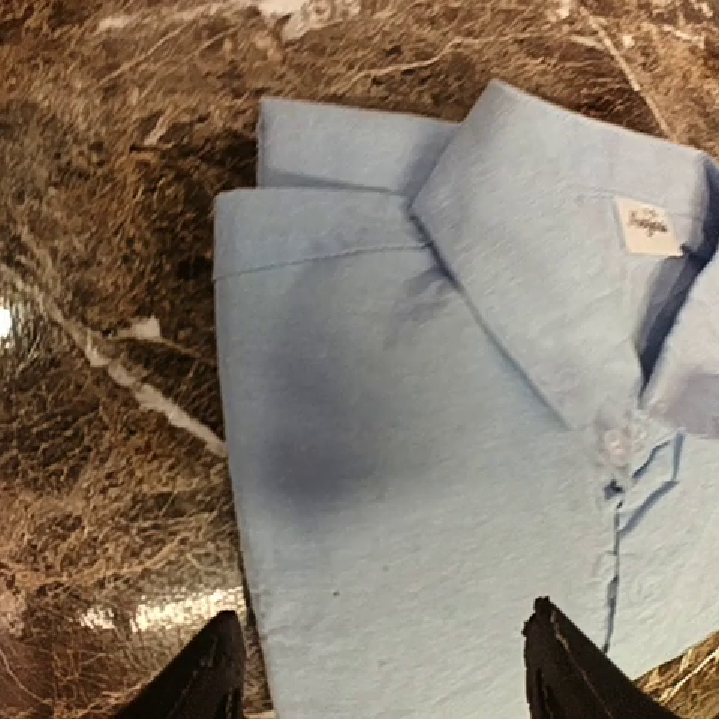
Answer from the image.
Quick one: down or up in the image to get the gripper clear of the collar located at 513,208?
down
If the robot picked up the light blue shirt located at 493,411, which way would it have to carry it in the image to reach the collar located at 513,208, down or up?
up
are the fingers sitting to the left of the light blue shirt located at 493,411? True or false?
true
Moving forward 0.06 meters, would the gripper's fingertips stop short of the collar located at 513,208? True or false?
true
